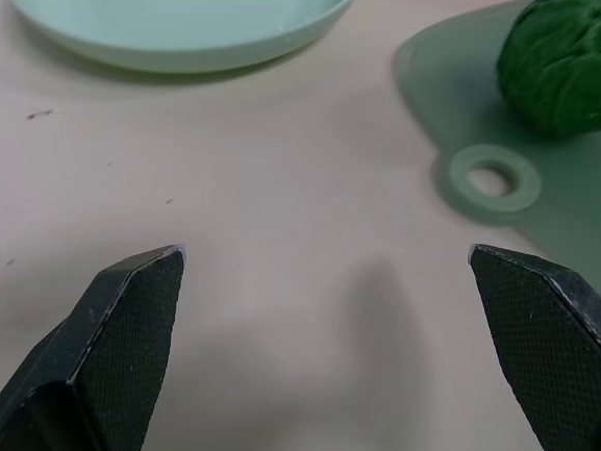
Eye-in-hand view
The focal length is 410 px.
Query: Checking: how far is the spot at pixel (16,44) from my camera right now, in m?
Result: The depth is 0.206 metres.
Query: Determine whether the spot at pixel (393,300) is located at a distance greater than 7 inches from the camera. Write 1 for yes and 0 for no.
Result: 0
